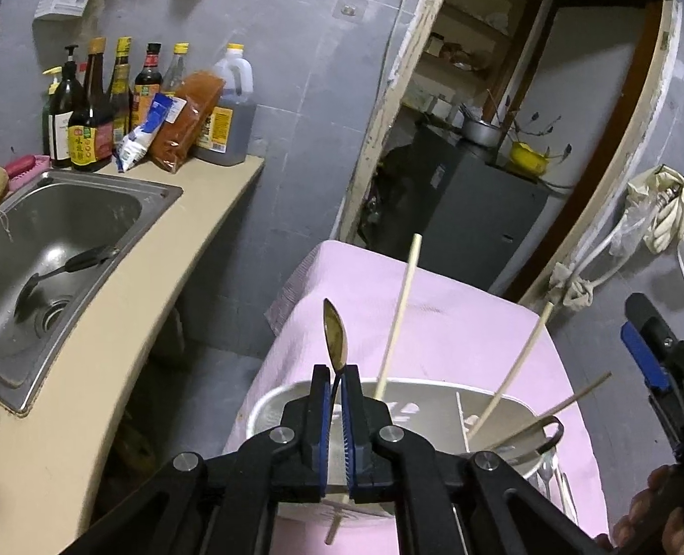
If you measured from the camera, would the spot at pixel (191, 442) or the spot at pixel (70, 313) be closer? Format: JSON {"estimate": "spot at pixel (70, 313)"}
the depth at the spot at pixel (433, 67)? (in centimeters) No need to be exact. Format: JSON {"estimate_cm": 152}
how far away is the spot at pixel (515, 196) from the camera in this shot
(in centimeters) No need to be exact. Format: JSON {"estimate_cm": 107}
